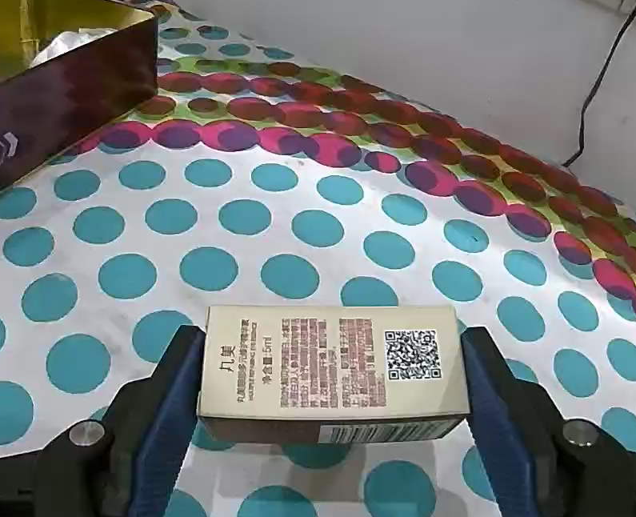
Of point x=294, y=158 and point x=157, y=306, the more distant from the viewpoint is point x=294, y=158.
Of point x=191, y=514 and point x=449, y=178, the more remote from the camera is point x=449, y=178.
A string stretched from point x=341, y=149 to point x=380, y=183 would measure 1.4 inches.
